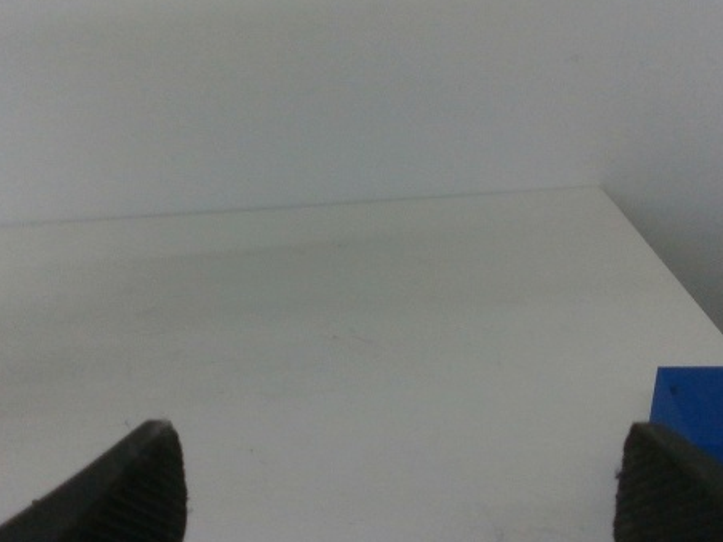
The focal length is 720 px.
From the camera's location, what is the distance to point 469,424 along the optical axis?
378 mm

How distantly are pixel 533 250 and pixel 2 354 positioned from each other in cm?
38.1

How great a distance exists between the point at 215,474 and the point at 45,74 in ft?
1.310

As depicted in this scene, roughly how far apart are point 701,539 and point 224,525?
268 mm

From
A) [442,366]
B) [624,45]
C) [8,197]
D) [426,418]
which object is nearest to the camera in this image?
[426,418]

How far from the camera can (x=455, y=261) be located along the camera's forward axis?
54.7 centimetres

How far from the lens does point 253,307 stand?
50.2 cm

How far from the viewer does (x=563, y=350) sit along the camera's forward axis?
1.425ft

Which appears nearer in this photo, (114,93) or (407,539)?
(407,539)

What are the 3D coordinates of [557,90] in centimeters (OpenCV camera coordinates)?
(16.5, -15.2, 61.3)

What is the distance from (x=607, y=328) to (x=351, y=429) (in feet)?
0.596

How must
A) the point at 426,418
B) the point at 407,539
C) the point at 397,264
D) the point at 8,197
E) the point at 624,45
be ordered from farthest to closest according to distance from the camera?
the point at 8,197 > the point at 624,45 > the point at 397,264 > the point at 426,418 > the point at 407,539

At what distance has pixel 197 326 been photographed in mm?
481

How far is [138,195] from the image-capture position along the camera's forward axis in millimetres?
646

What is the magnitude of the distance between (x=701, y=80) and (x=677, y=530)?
60.2cm

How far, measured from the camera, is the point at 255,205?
65.3 cm

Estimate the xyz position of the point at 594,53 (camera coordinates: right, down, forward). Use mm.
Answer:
(191, -178, 600)

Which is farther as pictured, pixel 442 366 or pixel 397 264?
pixel 397 264

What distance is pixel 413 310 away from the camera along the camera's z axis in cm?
48.5

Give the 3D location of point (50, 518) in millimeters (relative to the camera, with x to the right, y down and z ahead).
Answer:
(-36, 29, 84)

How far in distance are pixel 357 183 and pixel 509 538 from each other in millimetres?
393

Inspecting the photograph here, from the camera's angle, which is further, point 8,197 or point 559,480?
point 8,197

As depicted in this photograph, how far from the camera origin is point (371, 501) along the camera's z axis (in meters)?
0.333
